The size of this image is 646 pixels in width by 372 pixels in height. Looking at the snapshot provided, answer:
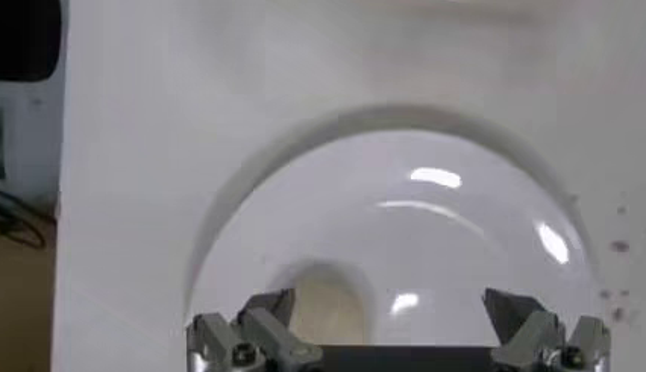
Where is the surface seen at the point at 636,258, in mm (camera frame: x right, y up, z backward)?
(263, -61, -394)

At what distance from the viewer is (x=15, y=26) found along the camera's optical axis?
0.830 m

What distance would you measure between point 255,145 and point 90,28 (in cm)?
15.0

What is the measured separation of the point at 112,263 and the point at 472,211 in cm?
27.4

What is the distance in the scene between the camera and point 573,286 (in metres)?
0.372

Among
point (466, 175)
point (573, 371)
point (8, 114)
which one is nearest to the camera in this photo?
point (573, 371)

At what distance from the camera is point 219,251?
1.195 feet

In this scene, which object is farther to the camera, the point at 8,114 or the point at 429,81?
the point at 8,114

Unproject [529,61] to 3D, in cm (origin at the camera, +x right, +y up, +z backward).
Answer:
(17.1, 10.2, -39.4)

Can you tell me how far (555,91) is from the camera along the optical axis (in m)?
0.394

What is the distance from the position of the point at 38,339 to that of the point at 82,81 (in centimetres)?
86.6

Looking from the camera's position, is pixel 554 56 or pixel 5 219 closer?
pixel 554 56

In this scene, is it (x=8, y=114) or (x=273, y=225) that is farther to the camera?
(x=8, y=114)

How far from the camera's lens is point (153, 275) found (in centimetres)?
38.4

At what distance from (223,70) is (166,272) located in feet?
0.520

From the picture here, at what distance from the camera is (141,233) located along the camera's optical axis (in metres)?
0.385

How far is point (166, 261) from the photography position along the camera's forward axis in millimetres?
384

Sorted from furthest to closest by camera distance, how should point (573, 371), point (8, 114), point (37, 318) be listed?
point (37, 318) → point (8, 114) → point (573, 371)

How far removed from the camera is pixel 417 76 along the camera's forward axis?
1.284 ft

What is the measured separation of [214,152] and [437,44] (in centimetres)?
19.5

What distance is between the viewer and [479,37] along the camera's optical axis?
0.393 m

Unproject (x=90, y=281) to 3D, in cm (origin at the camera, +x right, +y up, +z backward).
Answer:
(-17.0, -7.0, -38.3)

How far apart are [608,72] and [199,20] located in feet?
1.102
